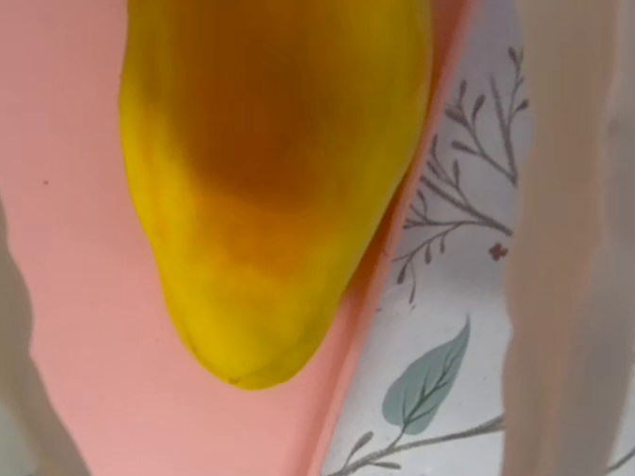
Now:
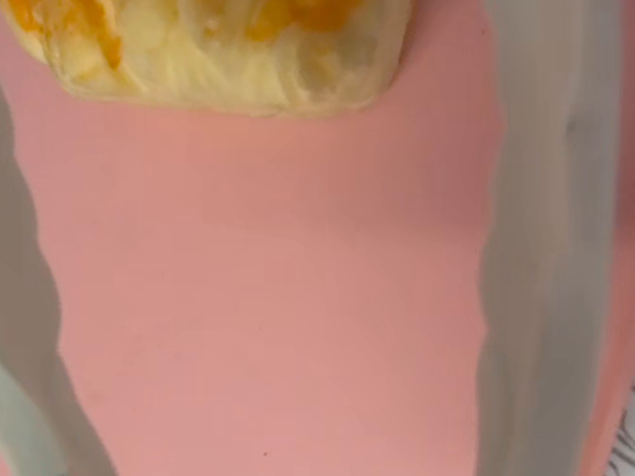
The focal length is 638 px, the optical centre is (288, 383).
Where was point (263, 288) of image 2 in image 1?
out of view
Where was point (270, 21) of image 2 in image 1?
out of view
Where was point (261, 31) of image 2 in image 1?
out of view
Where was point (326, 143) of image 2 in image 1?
out of view
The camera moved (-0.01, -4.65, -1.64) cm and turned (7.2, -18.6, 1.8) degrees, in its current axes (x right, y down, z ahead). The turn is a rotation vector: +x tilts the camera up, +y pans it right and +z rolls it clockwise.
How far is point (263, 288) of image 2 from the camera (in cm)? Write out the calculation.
In image 1: out of view, so can't triangulate
Estimated depth ≈ 18.9 cm
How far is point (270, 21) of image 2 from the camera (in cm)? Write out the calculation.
In image 1: out of view, so can't triangulate
Estimated depth ≈ 14.0 cm
